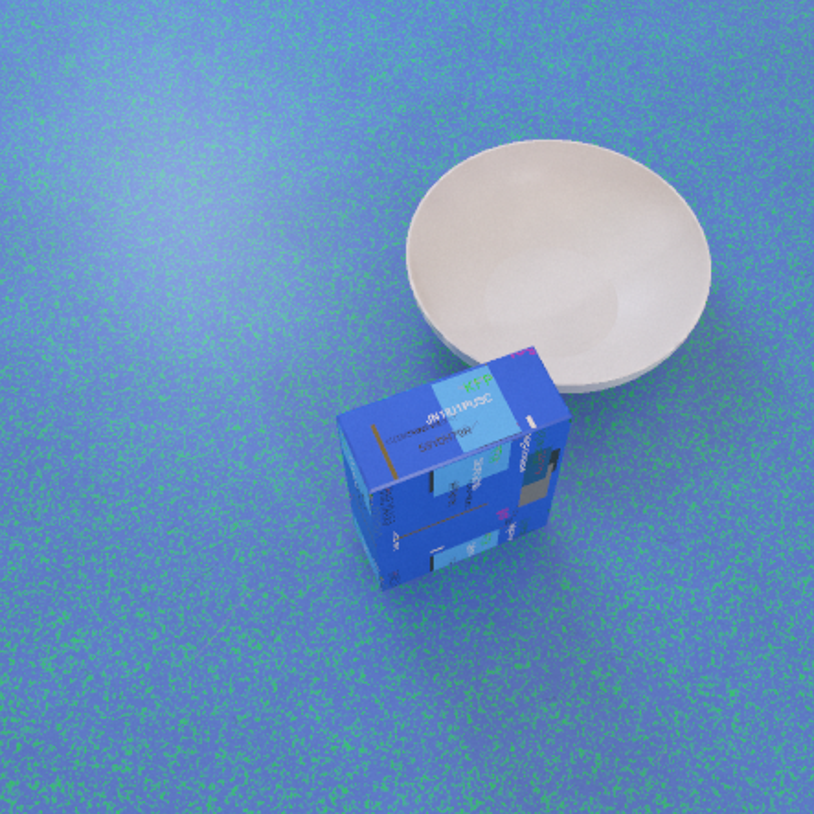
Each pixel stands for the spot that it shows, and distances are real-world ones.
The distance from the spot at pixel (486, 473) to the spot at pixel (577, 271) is 147 mm.
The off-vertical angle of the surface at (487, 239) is 60°.
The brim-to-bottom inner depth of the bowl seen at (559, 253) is 31 mm.
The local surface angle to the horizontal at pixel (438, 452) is 1°.
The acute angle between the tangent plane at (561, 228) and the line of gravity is 62°.
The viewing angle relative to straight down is 30°.
